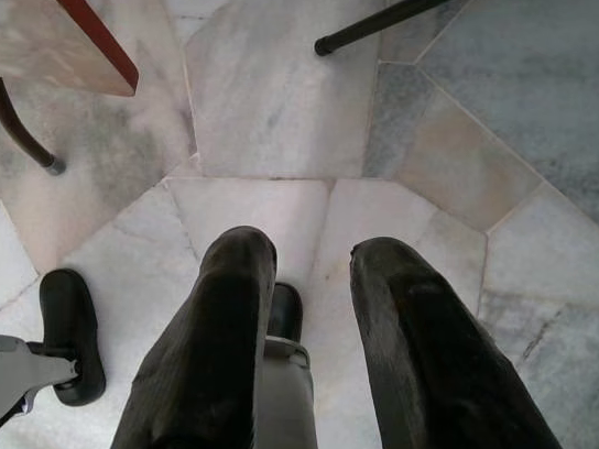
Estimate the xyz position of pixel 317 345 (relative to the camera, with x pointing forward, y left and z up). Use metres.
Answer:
(0.645, -0.025, -0.175)

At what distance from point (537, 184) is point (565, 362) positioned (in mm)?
262

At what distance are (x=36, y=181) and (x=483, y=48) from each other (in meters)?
0.689

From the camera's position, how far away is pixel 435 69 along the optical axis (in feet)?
2.160

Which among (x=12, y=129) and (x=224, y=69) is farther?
(x=224, y=69)

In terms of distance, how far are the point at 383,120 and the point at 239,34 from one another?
250 mm

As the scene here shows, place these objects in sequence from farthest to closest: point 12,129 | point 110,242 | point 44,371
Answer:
point 110,242 > point 12,129 > point 44,371

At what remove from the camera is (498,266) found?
0.657 m

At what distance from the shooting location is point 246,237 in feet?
0.297

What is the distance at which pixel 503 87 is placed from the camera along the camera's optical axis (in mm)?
660

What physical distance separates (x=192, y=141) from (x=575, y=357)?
2.107 feet

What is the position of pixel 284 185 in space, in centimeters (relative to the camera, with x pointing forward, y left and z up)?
(65.3, 2.3, 5.7)

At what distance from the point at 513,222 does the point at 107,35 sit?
582mm

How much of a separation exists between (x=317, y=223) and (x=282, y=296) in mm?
117

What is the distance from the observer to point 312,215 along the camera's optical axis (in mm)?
652

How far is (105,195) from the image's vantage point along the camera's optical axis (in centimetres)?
64.9

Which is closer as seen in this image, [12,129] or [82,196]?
[12,129]

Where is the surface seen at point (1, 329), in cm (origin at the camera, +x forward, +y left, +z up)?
(64.3, 44.4, -15.7)

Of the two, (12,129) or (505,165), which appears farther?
(505,165)

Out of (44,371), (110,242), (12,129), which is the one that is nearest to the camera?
(44,371)

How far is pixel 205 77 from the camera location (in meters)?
0.658

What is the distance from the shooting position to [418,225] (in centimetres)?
65.4

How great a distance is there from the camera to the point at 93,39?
0.297 m
